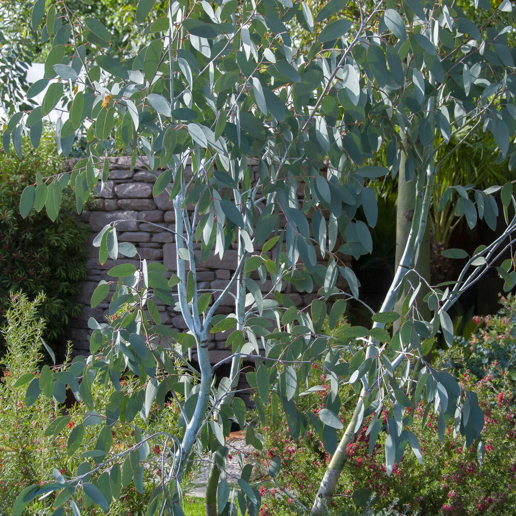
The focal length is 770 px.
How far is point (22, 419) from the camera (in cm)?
292.1
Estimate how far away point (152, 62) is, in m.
2.25
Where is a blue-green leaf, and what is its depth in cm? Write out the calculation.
Location: (334, 30)
Endpoints: (317, 40), (350, 22)
Apparent span = √((350 - 317)² + (40 - 22)²) = 38 px
Real span ≈ 10.7 cm
Distance = focal length × real span / apparent span = 770 × 10.7 / 38 = 216.8 cm
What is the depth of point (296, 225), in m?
2.21
